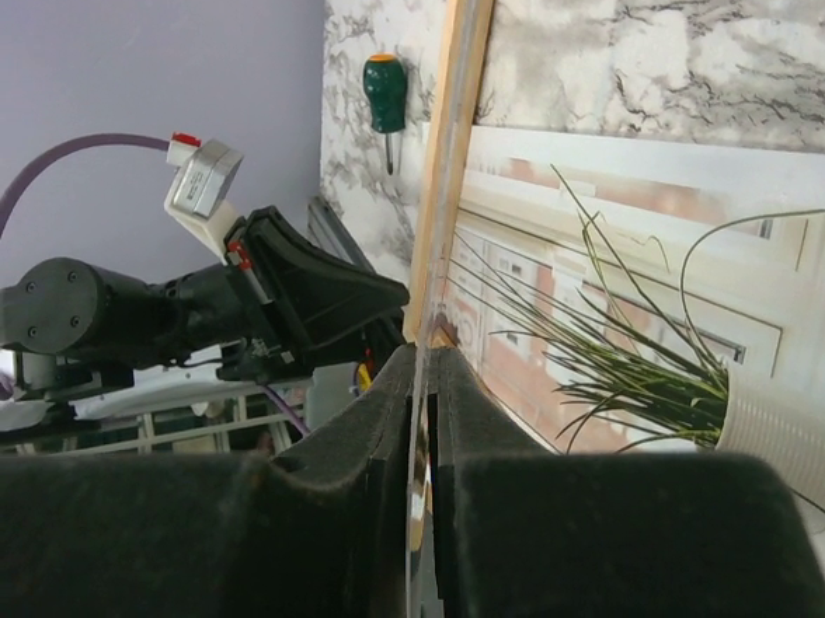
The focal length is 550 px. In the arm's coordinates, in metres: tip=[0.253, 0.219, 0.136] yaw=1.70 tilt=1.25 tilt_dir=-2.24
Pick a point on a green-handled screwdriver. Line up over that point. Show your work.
Green-handled screwdriver: at (385, 81)
Spot straight below the gripper: (726, 318)
Offset right in the picture ≈ -0.295 m
Offset up in the picture ≈ 0.145 m
Picture right, in the arm's axes = (cos(yaw), sin(yaw)) = (cos(1.70), sin(1.70)) = (-0.129, 0.992)
Picture up, in the arm's axes = (-sin(yaw), cos(yaw)) = (-0.992, -0.129)
Move = offset right * picture right + offset up * picture up = -0.295 * (-0.129, 0.992) + 0.145 * (-0.992, -0.129) = (-0.106, -0.311) m
Goal = tip + move = (0.253, 0.219) + (-0.106, -0.311) = (0.147, -0.092) m
Distance to move = sqrt((-0.106)^2 + (-0.311)^2) = 0.329 m
Already lined up (within 0.02 m)? 0.329 >= 0.02, so no
